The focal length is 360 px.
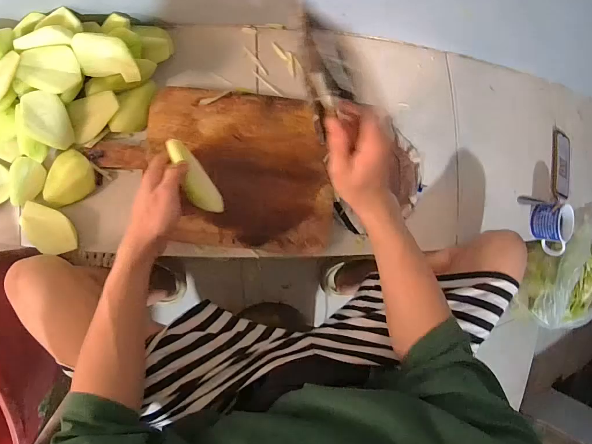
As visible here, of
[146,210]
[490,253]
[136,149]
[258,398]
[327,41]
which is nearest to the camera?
[327,41]

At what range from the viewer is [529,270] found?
0.845 m

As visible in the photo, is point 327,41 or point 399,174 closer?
point 327,41

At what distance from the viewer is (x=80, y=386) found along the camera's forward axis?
30.2 cm

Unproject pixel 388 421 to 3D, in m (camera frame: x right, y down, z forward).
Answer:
(0.102, 0.197, 0.304)

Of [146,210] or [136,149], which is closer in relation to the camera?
[146,210]

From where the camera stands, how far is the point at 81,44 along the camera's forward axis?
0.371 m

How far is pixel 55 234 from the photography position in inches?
17.39

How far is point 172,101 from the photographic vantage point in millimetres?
483

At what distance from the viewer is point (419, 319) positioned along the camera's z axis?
1.357 feet

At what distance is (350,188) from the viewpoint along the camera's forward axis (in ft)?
1.265

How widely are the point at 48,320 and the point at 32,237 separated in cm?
19.0

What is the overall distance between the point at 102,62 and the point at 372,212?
39.7 centimetres

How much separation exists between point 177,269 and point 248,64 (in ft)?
1.738

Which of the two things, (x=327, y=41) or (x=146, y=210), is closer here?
(x=327, y=41)

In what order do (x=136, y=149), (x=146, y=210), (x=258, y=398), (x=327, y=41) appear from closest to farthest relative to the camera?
(x=327, y=41)
(x=146, y=210)
(x=258, y=398)
(x=136, y=149)

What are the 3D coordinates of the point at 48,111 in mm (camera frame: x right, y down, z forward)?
(-344, -153, 392)

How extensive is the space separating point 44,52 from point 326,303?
85.2 cm

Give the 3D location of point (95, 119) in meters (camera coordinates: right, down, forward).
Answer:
(-0.296, -0.153, 0.453)

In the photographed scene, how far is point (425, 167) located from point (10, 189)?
2.345 ft

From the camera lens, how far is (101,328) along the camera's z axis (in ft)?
1.049

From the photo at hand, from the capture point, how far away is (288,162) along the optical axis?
0.522 m

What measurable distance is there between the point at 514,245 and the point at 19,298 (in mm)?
753
